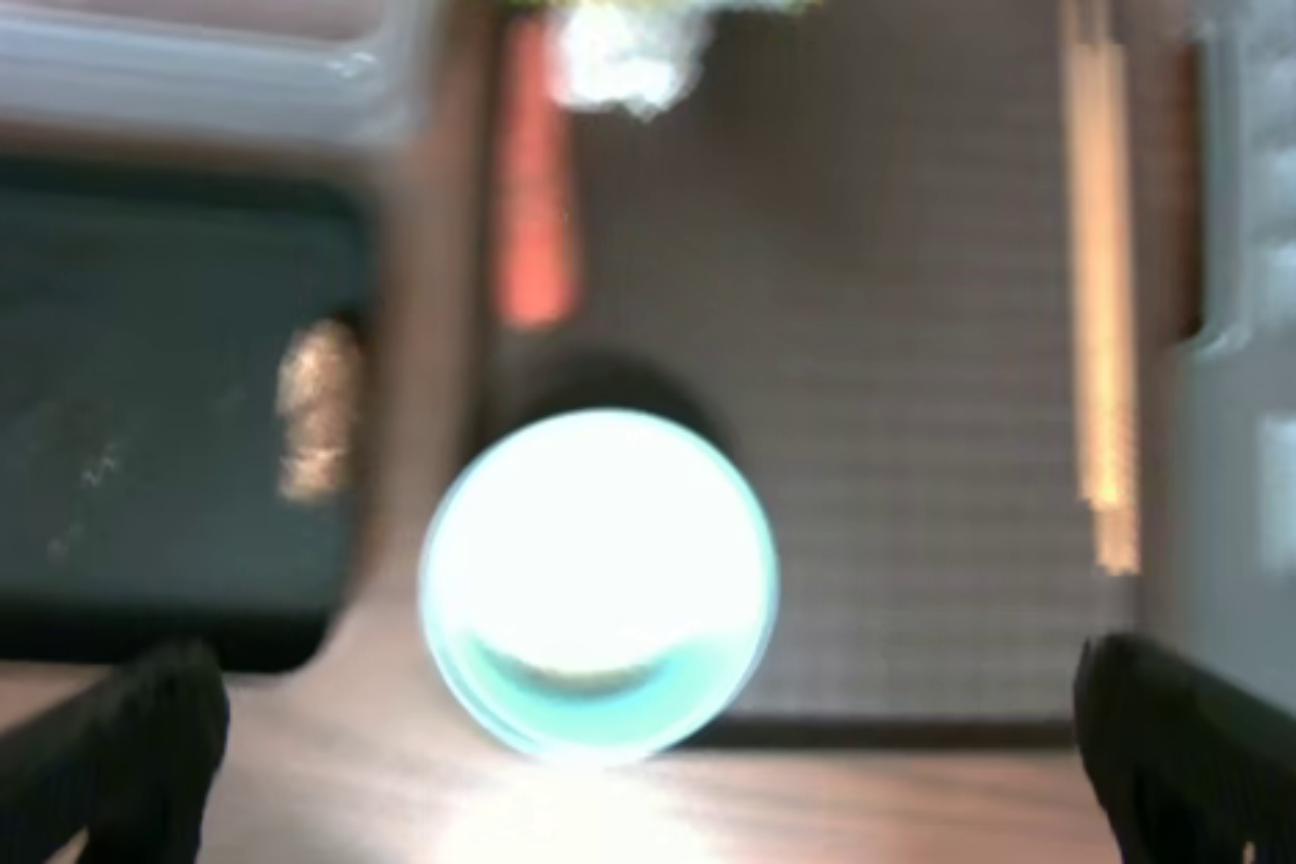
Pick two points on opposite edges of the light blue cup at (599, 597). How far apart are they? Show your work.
Real size ≈ 12.5 cm
Endpoints: (599, 411), (599, 762)
Size in pixels = 762 - 411 = 351 px
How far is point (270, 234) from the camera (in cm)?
37.1
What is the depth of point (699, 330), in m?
0.383
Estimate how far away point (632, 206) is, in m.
0.388
